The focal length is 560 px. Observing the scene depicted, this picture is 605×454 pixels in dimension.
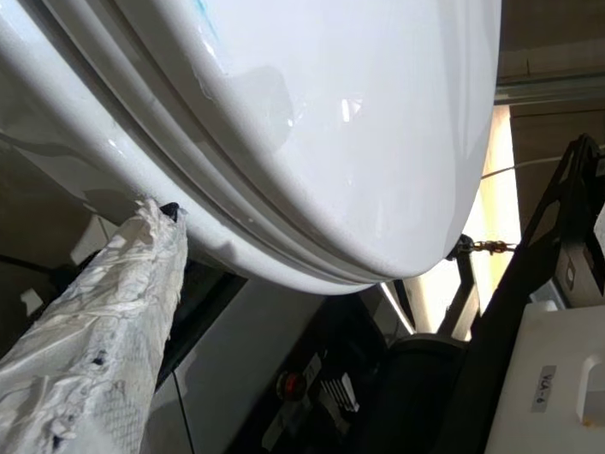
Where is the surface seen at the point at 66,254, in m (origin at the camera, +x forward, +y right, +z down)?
(0.608, -0.247, 0.031)

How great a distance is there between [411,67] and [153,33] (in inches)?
5.21

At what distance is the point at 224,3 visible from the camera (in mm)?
138

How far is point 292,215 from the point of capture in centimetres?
18.1

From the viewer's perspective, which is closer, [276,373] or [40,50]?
[40,50]

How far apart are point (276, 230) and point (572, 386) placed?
0.266 m

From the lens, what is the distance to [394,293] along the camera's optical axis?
2.383 ft

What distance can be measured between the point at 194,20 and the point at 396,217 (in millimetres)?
122

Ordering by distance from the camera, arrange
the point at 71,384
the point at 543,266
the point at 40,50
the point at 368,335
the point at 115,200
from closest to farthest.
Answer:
1. the point at 71,384
2. the point at 40,50
3. the point at 115,200
4. the point at 543,266
5. the point at 368,335

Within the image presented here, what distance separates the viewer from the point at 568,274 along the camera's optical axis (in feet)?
1.566

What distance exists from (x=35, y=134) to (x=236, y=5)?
0.217ft

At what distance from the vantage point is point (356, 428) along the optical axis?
1.551 ft

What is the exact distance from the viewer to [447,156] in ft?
0.894

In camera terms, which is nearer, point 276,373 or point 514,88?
point 276,373

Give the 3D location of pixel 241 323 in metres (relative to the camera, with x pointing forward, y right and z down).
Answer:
(0.451, -0.047, 0.078)

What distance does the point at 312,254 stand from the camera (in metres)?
0.202

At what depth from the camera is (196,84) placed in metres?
0.141

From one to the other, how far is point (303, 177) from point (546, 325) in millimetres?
312

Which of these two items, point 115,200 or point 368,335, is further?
point 368,335

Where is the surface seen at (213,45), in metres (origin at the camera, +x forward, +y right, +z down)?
(0.137, -0.021, -0.043)

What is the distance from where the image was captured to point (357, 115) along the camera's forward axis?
0.198m

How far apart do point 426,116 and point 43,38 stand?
16.3cm

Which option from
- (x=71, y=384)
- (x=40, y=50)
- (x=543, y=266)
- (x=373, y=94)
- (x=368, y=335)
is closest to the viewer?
(x=71, y=384)
